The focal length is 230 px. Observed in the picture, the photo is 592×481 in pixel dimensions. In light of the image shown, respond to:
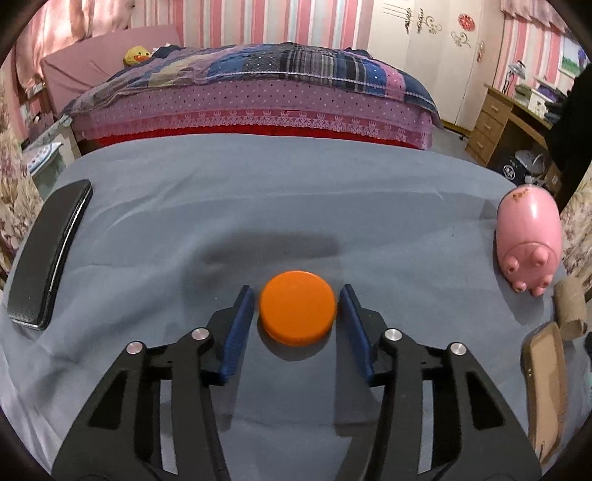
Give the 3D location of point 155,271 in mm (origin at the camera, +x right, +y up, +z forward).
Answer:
(-84, -21, 118)

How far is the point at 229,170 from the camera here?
184 millimetres

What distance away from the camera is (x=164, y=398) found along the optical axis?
3.04 inches

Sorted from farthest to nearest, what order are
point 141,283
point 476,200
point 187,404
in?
point 476,200 → point 141,283 → point 187,404

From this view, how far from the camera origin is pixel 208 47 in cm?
195.2

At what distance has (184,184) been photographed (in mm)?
171

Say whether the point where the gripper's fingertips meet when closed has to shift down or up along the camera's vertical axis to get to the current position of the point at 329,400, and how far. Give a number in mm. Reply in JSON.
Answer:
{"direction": "down", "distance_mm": 43}

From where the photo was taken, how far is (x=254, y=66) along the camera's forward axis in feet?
2.462

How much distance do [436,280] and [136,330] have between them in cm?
19.0

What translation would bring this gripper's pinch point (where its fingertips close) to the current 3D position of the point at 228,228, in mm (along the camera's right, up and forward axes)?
(-42, 39, 7)

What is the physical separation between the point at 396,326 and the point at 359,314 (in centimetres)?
4.1

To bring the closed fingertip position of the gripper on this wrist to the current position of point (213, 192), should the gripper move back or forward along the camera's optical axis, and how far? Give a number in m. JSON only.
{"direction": "forward", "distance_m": 0.033}

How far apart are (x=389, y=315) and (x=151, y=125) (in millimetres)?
1243

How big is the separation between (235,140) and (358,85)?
79.5 cm

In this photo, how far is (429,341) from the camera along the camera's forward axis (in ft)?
0.347

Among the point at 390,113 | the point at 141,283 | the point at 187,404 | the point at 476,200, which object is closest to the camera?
the point at 187,404

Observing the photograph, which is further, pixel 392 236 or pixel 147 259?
pixel 392 236

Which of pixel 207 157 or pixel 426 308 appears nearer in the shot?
pixel 426 308

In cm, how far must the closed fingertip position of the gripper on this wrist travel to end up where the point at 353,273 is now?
3.7

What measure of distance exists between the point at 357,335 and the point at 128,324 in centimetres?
12.1

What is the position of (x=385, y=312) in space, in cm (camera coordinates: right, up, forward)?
(5.1, -4.4, 11.8)

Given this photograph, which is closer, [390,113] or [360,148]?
[360,148]

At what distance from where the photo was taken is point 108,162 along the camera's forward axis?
0.192 metres

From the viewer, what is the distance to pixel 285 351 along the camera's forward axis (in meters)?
0.102

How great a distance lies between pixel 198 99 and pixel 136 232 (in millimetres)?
955

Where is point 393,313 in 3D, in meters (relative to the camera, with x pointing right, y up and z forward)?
(0.056, -0.045, 0.118)

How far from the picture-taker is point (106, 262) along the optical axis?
0.390 feet
